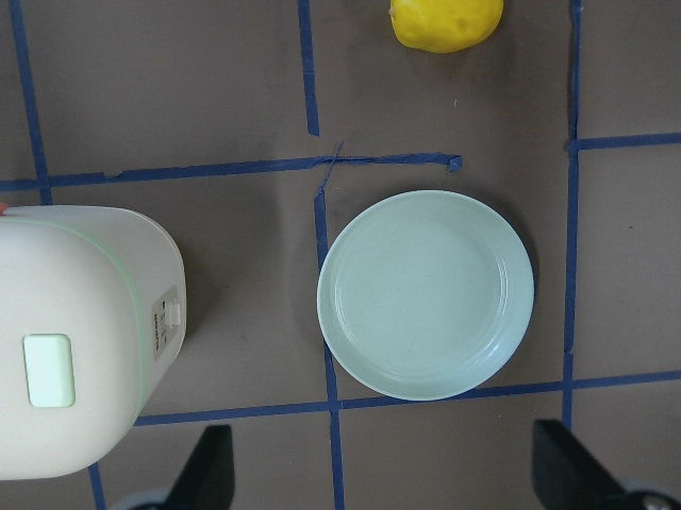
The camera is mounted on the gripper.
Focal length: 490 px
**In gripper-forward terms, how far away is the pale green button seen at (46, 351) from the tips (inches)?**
Around 4.7 in

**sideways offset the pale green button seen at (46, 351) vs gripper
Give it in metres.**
0.182 m left

